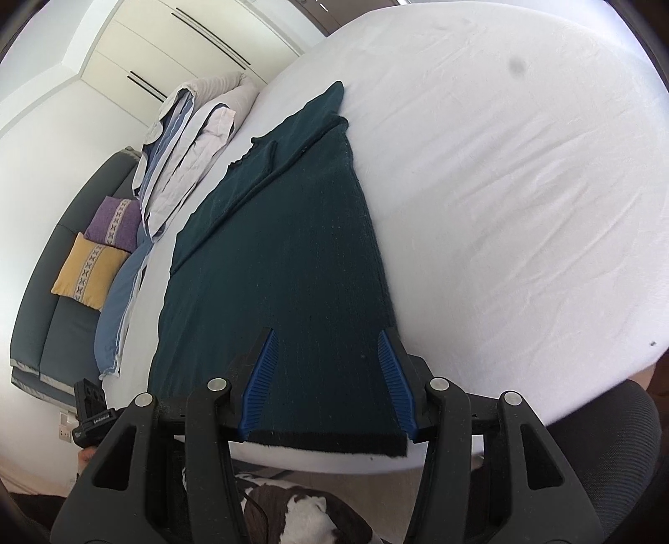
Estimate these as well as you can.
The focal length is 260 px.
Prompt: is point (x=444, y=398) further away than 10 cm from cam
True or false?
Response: false

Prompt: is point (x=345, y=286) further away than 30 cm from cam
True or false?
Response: false

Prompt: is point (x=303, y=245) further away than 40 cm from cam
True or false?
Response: false

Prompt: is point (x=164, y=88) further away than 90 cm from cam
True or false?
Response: true

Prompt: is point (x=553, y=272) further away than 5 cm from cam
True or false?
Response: true

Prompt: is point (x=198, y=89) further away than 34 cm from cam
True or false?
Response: true

